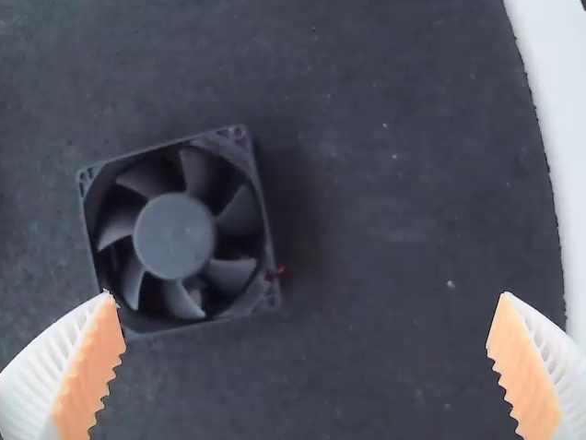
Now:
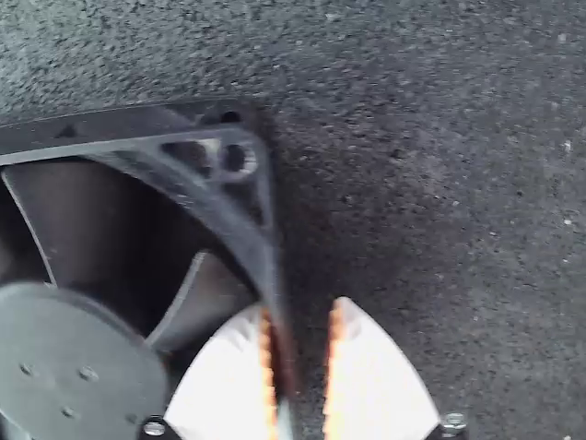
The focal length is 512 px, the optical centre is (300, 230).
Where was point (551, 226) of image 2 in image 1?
[385, 161]
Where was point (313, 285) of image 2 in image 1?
[290, 205]
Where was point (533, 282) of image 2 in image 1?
[386, 188]
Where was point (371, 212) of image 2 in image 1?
[307, 169]
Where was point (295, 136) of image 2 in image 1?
[273, 144]
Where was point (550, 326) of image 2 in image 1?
[404, 209]
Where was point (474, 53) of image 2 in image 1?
[334, 100]
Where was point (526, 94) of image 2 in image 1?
[359, 110]
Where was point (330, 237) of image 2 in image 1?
[293, 182]
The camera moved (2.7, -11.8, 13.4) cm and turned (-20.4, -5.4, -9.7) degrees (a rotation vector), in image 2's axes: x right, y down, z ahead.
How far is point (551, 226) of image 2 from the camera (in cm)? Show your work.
Same point in image 1: (385, 161)
Lens distortion: too large to triangulate
Depth ≈ 10.4 cm
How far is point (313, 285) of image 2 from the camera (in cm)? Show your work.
Same point in image 1: (290, 205)
Lens distortion: small
Corrected for the turn = (290, 205) rotated by (20.4, 5.4, 9.7) degrees = (361, 14)
Shift in y = 14 − 285 = -271 px
Pixels from centre = 14 − 230 = -216 px
Depth = (focal length × move down − pixels from centre × move ahead) / shift = (512 × (-11.8) − (-216) × 13.4) / (-271) = (-6041.6 − (-2894.4)) / (-271) = -3147.2 / (-271) = 11.6 cm
